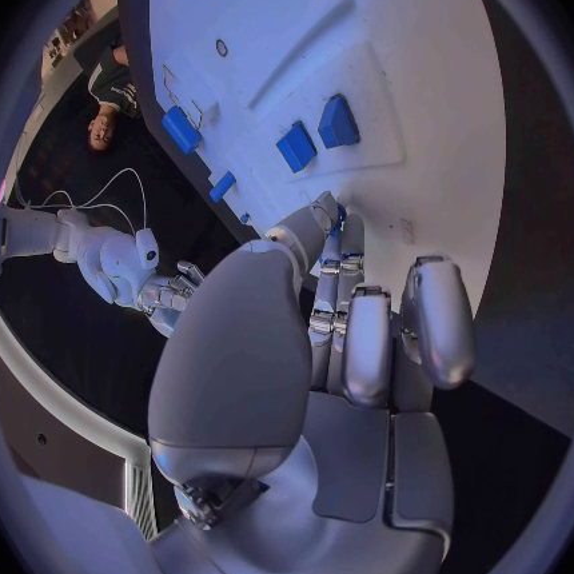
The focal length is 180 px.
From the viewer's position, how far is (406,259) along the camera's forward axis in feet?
0.447

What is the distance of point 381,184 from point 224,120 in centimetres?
17.4

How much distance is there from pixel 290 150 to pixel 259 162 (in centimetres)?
9.4

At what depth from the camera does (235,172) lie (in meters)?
0.239

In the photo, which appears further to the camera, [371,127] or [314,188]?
[314,188]

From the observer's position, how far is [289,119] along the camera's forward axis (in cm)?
11.3

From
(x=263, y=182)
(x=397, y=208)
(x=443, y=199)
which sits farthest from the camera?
(x=263, y=182)

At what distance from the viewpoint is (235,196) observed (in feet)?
0.984

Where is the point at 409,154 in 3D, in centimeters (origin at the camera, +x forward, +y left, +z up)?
(7.8, -6.9, 6.0)

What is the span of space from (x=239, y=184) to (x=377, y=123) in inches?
8.93

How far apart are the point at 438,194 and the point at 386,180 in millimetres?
35

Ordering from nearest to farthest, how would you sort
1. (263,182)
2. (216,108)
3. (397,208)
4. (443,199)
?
(443,199), (397,208), (216,108), (263,182)

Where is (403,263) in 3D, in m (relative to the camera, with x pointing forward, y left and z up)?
(0.142, -0.104, 0.017)

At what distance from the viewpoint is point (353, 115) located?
81 mm

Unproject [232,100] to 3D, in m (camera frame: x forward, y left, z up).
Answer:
(0.134, 0.053, 0.142)

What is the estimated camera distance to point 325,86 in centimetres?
7.7

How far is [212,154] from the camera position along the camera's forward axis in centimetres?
24.5

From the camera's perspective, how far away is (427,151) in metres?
0.069

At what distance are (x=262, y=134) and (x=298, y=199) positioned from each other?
2.69 inches

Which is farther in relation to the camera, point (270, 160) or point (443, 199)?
point (270, 160)

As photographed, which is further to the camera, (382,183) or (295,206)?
(295,206)

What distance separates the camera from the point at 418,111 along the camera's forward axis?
5.8cm

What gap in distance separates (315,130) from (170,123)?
226 mm
